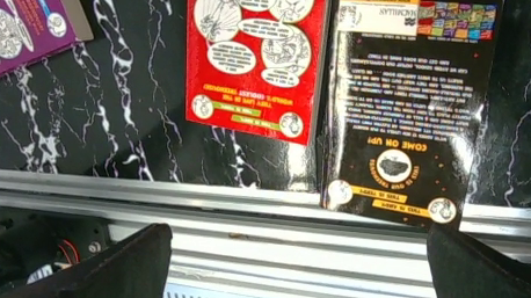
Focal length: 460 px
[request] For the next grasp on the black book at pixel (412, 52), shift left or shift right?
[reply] right
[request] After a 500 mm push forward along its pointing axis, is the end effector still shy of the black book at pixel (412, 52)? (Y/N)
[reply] N
